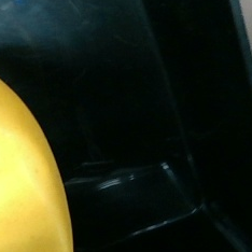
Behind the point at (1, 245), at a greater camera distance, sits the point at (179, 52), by 116 mm.
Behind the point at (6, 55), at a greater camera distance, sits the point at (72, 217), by 41 mm.
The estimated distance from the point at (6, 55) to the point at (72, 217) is 115 mm.
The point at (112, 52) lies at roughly 250 mm from the camera.
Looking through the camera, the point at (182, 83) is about 249 mm away.
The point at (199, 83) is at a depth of 227 mm.
